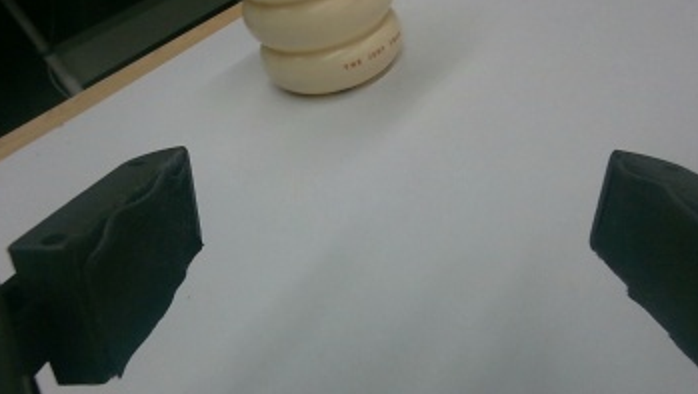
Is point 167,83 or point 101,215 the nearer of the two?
point 101,215

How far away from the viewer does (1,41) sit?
129.7cm

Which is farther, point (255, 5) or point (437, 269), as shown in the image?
point (255, 5)

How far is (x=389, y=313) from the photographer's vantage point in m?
0.17

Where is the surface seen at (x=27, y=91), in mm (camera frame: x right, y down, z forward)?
(-1019, -337, 1393)

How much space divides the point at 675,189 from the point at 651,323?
0.323 ft

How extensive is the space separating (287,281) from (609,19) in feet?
0.91

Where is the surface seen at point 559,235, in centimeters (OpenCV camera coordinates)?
(8.8, 1.6, 17.8)

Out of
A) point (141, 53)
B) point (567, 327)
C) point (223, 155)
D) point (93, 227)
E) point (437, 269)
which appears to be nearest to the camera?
point (93, 227)

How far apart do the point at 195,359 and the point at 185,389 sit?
0.01m

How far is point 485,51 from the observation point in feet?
0.97

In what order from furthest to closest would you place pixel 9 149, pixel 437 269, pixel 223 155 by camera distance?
pixel 9 149 > pixel 223 155 > pixel 437 269

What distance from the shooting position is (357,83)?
287 millimetres

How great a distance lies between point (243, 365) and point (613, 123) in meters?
0.21

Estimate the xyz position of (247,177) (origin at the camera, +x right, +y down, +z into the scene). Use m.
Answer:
(-0.059, -0.012, 0.256)

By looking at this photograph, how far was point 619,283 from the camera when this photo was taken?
0.518ft

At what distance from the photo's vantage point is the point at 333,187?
0.23m

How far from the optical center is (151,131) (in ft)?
1.06

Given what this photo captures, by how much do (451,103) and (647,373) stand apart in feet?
0.57

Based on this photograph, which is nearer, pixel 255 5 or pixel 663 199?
pixel 663 199

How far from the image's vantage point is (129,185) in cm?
7.8

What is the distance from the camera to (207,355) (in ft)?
0.58

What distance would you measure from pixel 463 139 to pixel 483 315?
4.20 inches
